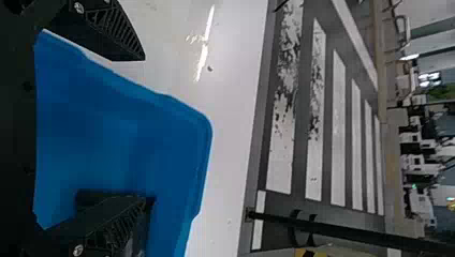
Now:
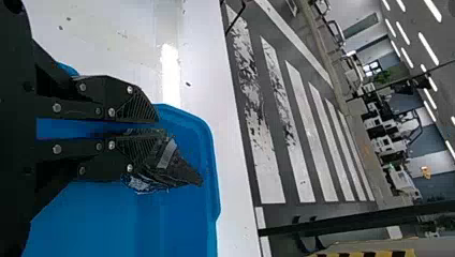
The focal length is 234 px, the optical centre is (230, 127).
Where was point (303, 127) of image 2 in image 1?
[331, 125]
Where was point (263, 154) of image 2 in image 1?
[281, 142]
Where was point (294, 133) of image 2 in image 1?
[320, 128]
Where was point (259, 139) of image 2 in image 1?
[281, 126]
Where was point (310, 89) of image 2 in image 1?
[352, 87]
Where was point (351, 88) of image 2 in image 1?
[398, 95]
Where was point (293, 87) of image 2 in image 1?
[333, 80]
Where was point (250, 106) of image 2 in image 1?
[282, 91]
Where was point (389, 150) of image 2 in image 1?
[417, 170]
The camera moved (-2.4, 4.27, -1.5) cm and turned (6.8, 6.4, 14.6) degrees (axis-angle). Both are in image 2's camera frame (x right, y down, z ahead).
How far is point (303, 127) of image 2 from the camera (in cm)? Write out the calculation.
In image 1: (331, 125)
Lens distortion: small
Without the rotation = (331, 125) rotated by (-6.8, -6.4, -14.6) degrees = (301, 131)
Disparity in y = 131 - 127 = 4 px, too small to triangulate
Estimated depth ≈ 320.4 cm
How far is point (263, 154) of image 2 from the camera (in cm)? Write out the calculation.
In image 1: (281, 142)
Lens distortion: small
Without the rotation = (281, 142) rotated by (-6.8, -6.4, -14.6) degrees = (260, 159)
Disparity in y = 159 - 154 = 5 px, too small to triangulate
Estimated depth ≈ 211.8 cm
